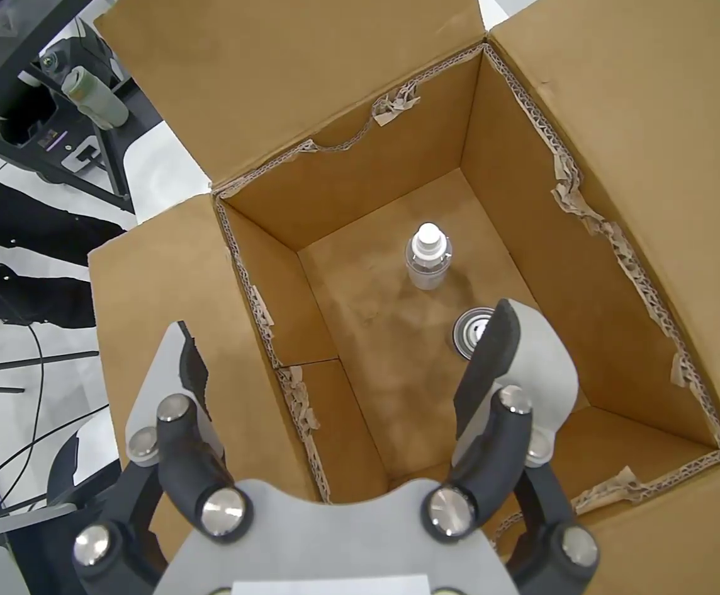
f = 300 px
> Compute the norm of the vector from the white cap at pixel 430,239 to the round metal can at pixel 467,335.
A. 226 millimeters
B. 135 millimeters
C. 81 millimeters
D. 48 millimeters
C
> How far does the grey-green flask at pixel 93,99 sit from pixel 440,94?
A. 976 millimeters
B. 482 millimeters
A
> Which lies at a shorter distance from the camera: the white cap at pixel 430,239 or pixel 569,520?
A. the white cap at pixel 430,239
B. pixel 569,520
B
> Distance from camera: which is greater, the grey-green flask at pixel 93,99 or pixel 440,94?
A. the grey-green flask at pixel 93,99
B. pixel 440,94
A
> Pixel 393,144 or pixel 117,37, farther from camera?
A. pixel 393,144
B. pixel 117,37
A
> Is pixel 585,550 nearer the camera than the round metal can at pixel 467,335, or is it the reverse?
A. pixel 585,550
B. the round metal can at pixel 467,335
A
